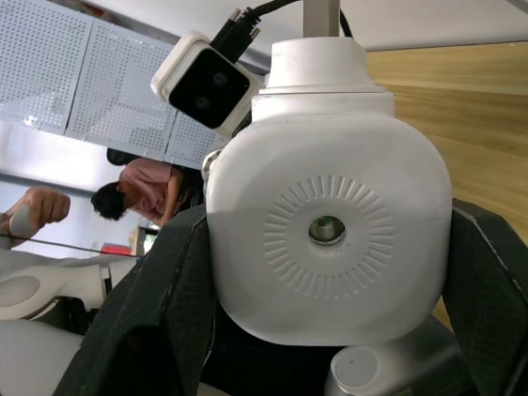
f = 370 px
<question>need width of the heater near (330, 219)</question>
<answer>approximately 2.2in</answer>
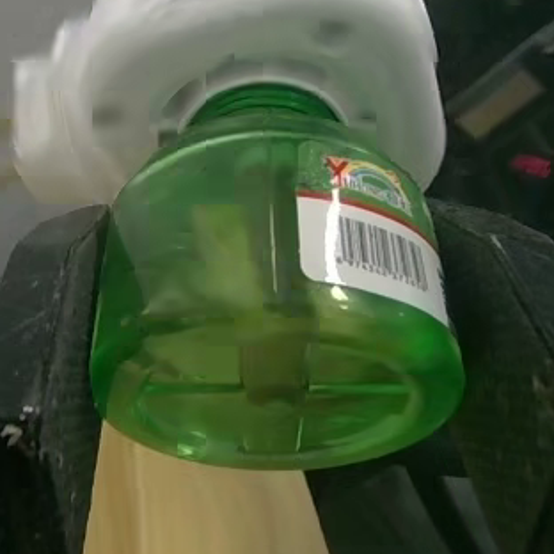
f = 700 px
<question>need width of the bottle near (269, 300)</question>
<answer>approximately 1.5in</answer>
